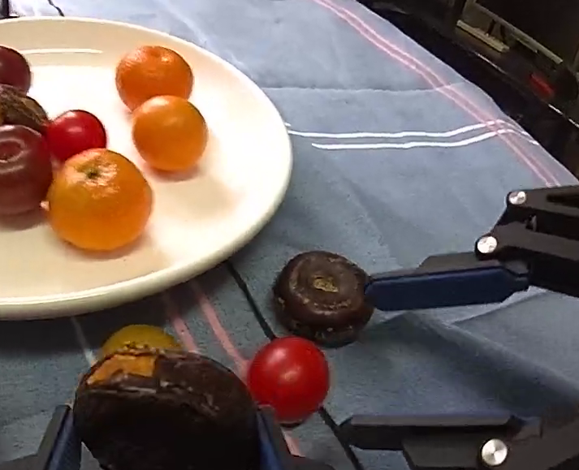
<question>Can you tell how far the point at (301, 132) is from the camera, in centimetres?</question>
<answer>That's 33.1 cm.</answer>
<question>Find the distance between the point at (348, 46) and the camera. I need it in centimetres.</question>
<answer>Somewhere near 48.5 cm.</answer>
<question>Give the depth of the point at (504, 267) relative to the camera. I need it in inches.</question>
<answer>About 6.3 in from the camera.</answer>
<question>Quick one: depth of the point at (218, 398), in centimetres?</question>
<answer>9.6 cm, roughly.</answer>
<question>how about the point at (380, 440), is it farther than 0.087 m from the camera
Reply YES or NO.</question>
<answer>YES</answer>
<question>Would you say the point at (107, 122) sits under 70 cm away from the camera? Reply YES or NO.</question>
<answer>YES</answer>
